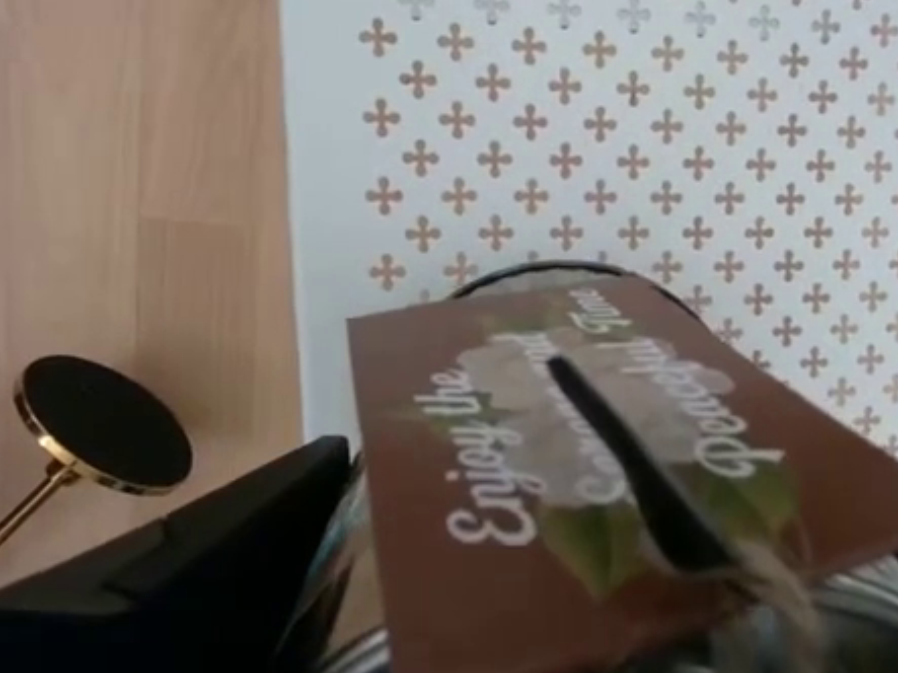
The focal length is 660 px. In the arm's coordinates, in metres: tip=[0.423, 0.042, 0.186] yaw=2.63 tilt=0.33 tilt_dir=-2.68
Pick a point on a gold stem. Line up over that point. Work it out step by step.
Gold stem: at (51, 487)
Where the gripper would land: (533, 418)
Gap right in the image: about -0.163 m
Gap up in the image: about -0.045 m
Image right, in the arm's axes = (cos(yaw), sin(yaw)) = (cos(2.63), sin(2.63)) = (-0.872, 0.490)
Image up, in the arm's axes = (-sin(yaw), cos(yaw)) = (-0.490, -0.872)
Move = gap right * image right + gap up * image up = -0.163 * (-0.872, 0.490) + (-0.045) * (-0.490, -0.872) = (0.164, -0.041) m
Goal = tip + move = (0.423, 0.042) + (0.164, -0.041) = (0.587, 0.001) m
Length of the move = sqrt(0.164^2 + (-0.041)^2) = 0.169 m
Lined up before the move (within 0.02 m)? 0.169 >= 0.02, so no
